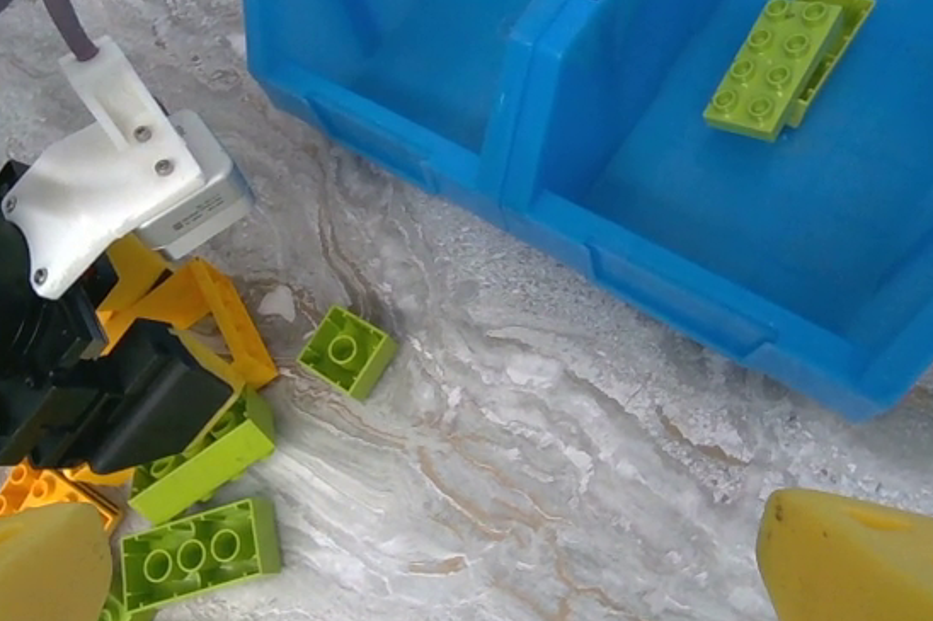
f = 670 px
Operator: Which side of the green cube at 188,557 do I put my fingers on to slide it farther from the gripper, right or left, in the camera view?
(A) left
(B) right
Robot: (B)
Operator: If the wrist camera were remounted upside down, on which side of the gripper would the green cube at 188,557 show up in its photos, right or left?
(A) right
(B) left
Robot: (A)
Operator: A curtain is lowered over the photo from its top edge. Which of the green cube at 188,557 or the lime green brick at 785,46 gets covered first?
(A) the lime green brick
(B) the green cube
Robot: (A)
